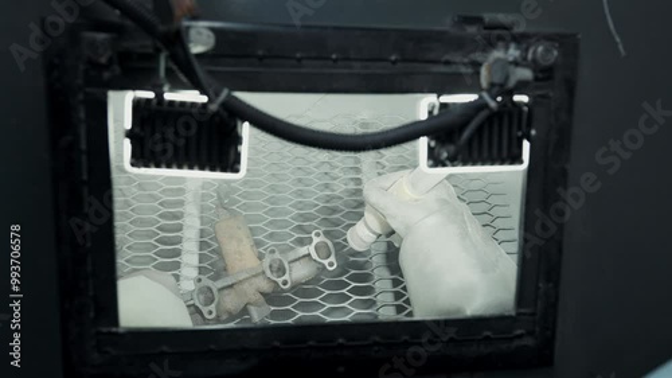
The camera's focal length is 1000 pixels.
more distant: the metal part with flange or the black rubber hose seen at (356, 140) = metal part with flange
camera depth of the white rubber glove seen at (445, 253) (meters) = 1.77
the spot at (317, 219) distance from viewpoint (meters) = 1.84
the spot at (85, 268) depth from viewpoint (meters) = 1.61
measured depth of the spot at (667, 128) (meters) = 1.79
